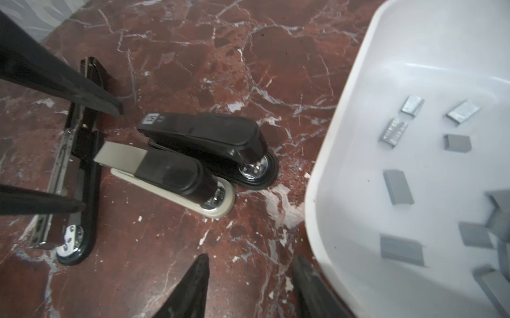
(1) Which side of the opened stapler at pixel (88, 170), right or left in the image, would need padding to protect it from a sideways knock against the black stapler at pixel (210, 134)?
a) left
b) right
Solution: b
(2) Does the beige-based stapler at pixel (170, 170) fail to be farther from the lens than the opened stapler at pixel (88, 170)?
a) yes
b) no
Solution: a
(3) Reading the image from right to left, which do you come to first, the black stapler at pixel (210, 134) or the opened stapler at pixel (88, 170)?
a) the opened stapler
b) the black stapler
Solution: b
(4) After turning this image 90 degrees to the left, is the beige-based stapler at pixel (170, 170) in the bottom or top half?
a) top
b) bottom
Solution: b
